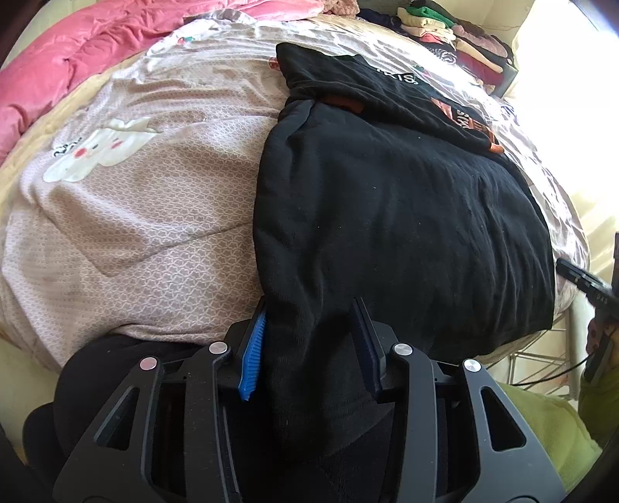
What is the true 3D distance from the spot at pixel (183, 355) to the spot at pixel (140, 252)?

5.6 centimeters

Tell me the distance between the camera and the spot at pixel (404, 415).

4.7 centimeters

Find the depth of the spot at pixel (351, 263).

13.0 centimeters

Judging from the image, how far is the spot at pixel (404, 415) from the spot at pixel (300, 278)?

7.7 centimeters

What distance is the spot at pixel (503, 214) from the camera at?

21.2 centimeters

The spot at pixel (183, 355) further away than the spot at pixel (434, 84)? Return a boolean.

False

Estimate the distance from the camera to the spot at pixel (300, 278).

11.2 centimeters

